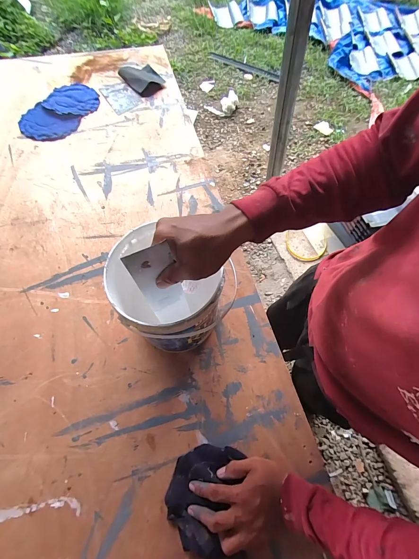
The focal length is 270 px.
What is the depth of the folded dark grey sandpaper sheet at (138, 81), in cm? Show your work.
Endpoints: (123, 66), (153, 95)
Actual span ≈ 14.0 cm
Apparent span = √((153 - 123)² + (95 - 66)²) = 42 px
Depth = focal length × actual span / apparent span = 270 × 14.0 / 42 = 90.0 cm
